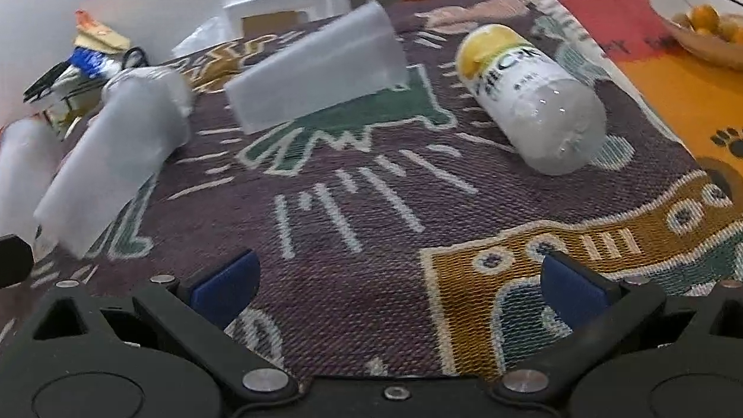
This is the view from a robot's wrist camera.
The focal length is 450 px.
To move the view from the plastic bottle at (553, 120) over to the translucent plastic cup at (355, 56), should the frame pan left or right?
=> left
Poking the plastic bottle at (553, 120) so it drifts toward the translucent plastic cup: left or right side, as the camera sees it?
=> right
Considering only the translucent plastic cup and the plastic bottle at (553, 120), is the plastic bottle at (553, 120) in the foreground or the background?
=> the foreground
